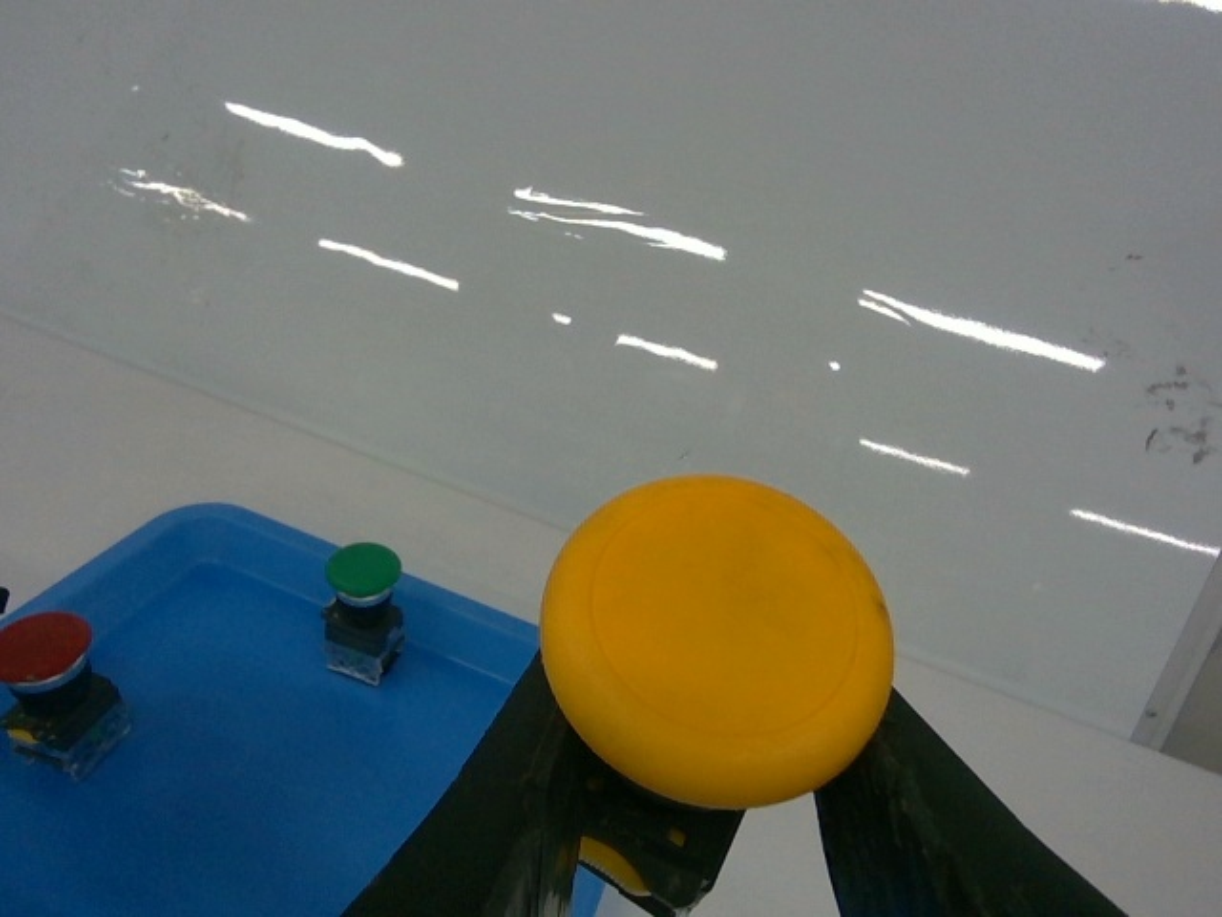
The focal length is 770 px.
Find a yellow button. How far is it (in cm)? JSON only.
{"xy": [715, 631], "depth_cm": 7.2}
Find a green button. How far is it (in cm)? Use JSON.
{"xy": [363, 572], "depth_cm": 39.0}
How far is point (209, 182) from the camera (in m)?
0.622
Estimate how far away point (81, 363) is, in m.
0.633
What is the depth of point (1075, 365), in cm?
50.5
